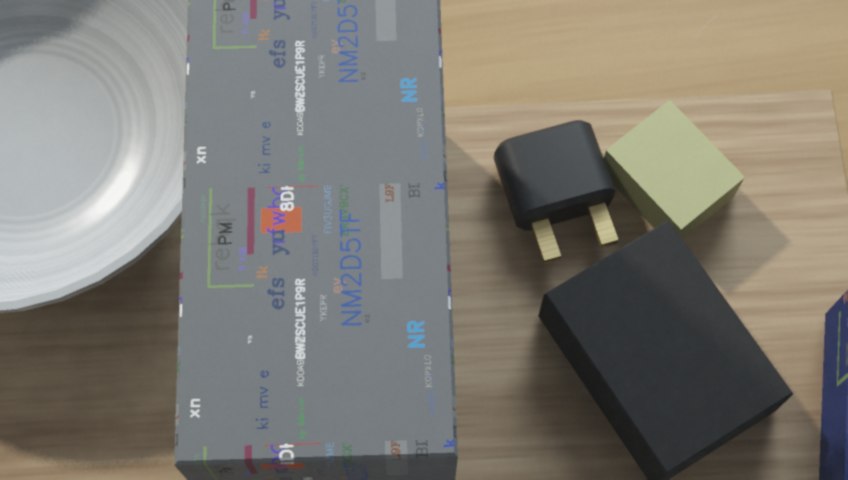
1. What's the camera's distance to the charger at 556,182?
51.6 cm.
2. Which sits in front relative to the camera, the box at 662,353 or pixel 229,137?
Pixel 229,137.
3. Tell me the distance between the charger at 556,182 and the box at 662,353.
7.5 cm.
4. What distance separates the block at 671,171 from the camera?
51.7 cm.
